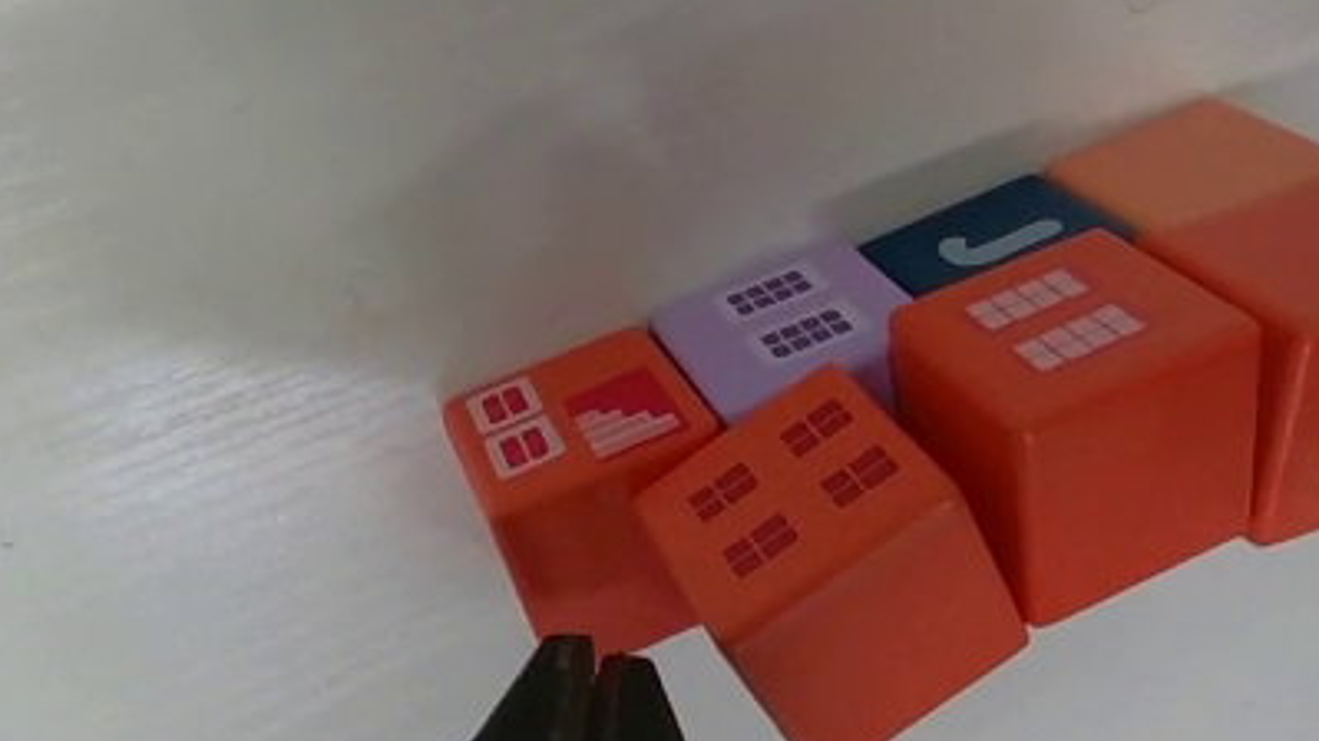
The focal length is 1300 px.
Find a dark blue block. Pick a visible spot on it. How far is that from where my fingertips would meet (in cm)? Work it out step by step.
Where the fingertips would meet: at (594, 674), depth ≈ 14.9 cm
Dark blue block: at (1026, 216), depth ≈ 17.5 cm
Forward = object depth − fingertip depth = 17.5 − 14.9 = 2.6 cm
Right of the fingertips ≈ 5.7 cm
Down from the fingertips ≈ -5.9 cm
Straight-line distance = √(forward² + right² + down²) = √(2.6² + 5.7² + (-5.9)²) = 8.6 cm
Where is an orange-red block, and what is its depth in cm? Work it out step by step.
Pixel: (1201, 160)
Edges: (1066, 188), (1305, 139)
Apparent size = √((1305 − 1066)² + (188 − 139)²) = 244 px
Physical size ≈ 3.2 cm
Distance = focal length × physical size / apparent size = 1300 × 3.2 / 244 = 17.0 cm
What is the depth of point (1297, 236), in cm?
15.4
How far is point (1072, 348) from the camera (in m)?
0.14
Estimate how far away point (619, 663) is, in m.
0.14
